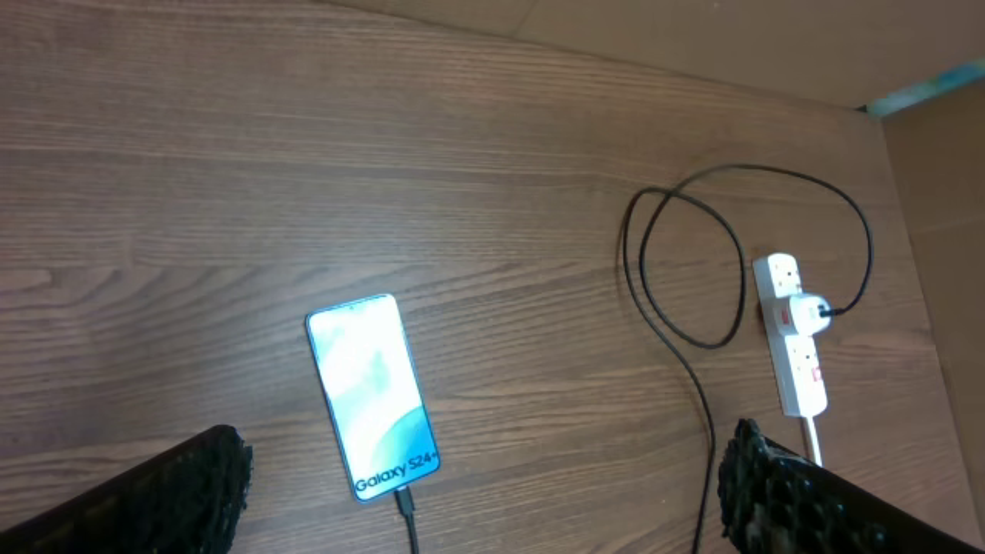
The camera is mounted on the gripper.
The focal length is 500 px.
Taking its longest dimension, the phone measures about 6.2 inches.
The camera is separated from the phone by 16.5 inches.
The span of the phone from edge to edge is 2.9 inches.
